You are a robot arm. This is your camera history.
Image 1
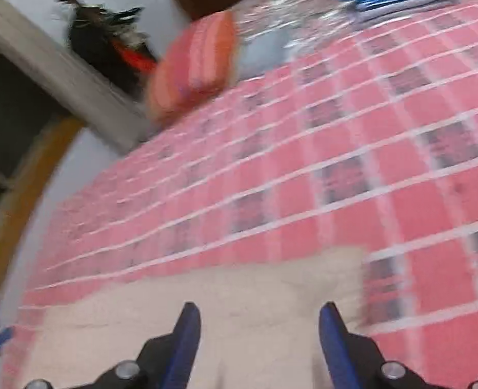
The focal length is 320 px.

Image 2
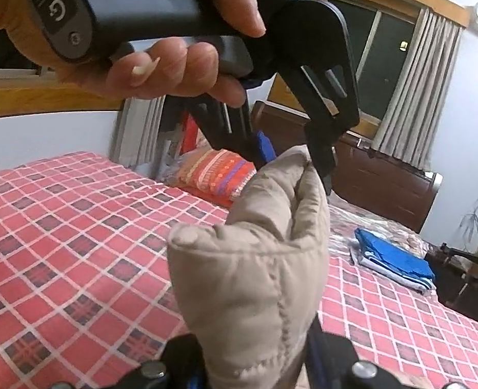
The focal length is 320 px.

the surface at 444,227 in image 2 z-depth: 284 centimetres.
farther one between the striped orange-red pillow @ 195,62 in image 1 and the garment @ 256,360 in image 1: The striped orange-red pillow.
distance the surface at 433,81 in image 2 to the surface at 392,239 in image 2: 162 centimetres.
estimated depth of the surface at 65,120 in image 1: 211 centimetres.
